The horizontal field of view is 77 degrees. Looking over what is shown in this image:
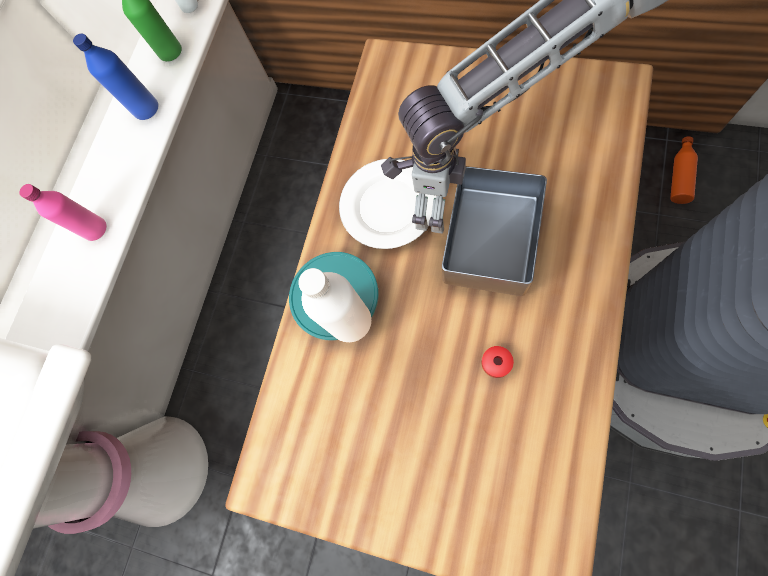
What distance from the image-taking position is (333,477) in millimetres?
810

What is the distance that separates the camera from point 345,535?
2.566 feet

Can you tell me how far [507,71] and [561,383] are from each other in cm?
49.7

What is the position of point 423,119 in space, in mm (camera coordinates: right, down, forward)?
(53, -225, 639)

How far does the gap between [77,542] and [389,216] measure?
1.616 m

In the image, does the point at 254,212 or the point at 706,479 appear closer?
the point at 706,479

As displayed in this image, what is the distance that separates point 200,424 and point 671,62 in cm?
194.0

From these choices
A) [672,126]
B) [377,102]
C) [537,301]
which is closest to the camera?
[537,301]

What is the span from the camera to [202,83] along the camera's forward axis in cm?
156.5

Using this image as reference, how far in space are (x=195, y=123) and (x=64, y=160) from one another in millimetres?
845

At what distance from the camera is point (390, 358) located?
85.4 cm

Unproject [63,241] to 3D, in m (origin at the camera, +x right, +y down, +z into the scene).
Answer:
(-0.861, -0.125, 1.287)

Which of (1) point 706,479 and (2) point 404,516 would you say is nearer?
(2) point 404,516

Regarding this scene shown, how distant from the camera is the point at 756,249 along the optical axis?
71.9 centimetres

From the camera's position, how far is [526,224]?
2.910ft

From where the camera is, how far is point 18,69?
5.758 ft

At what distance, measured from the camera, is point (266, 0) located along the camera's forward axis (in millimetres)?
1630

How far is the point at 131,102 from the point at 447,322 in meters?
1.065

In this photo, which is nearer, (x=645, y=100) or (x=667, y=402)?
(x=645, y=100)

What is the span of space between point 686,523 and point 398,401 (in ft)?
3.751

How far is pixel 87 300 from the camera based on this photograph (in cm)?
122.6

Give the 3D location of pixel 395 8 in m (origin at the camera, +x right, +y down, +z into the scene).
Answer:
(0.037, -0.893, 1.532)

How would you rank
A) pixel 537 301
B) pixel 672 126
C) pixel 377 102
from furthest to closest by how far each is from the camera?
pixel 672 126, pixel 377 102, pixel 537 301
